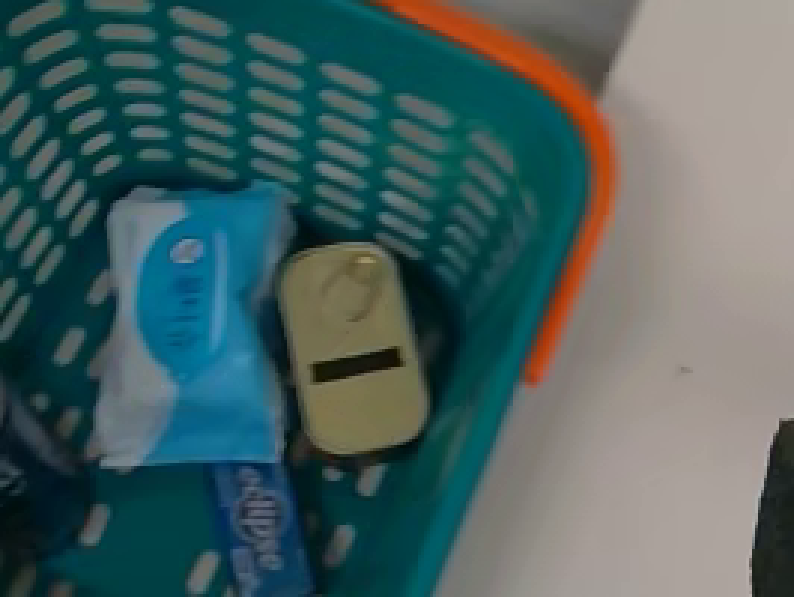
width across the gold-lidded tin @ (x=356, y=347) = 6.1 cm
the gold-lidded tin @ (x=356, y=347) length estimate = 10.3 cm
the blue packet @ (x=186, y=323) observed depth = 52.7 cm
